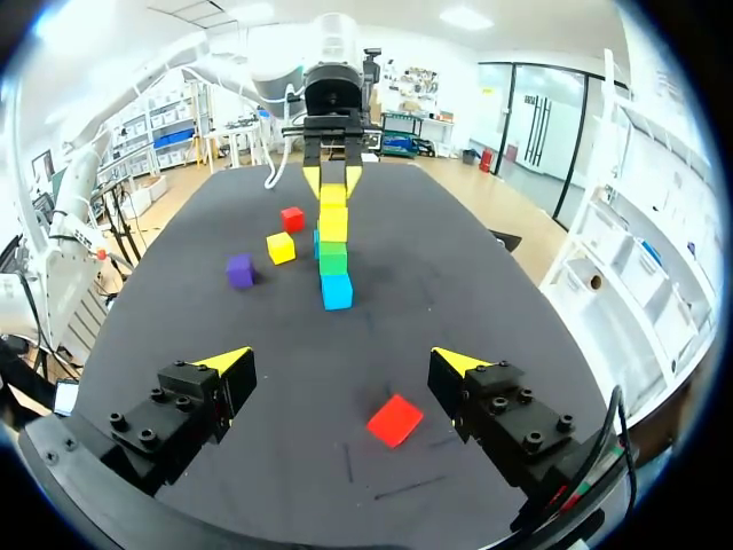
Tell me how far into the scene the red cube seen at (395, 421) sits, measured from the camera. Give it in centimeters.
=> 15.1 centimeters
Do you think pixel (195, 284) or pixel (162, 187) is closer to the camera?
=> pixel (195, 284)
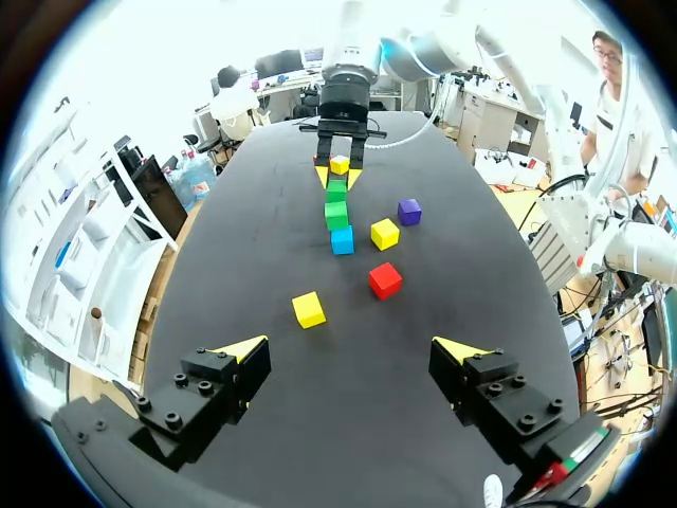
Tell me how far into the scene the yellow cube seen at (308, 310) sits, measured from the camera. Give it in centimeters.
=> 25.0 centimeters
Do you think the red cube seen at (385, 280) or pixel (369, 370) is closer to the camera?
=> pixel (369, 370)
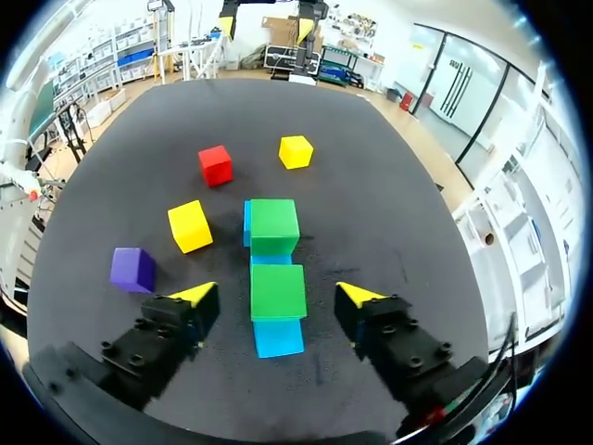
Tell me how far into the scene the cube seen at (279, 290) sits, measured from the camera. Give it in centimeters.
=> 10.1 centimeters
Do you think pixel (340, 123) or pixel (149, 73) is closer to the camera?
=> pixel (340, 123)
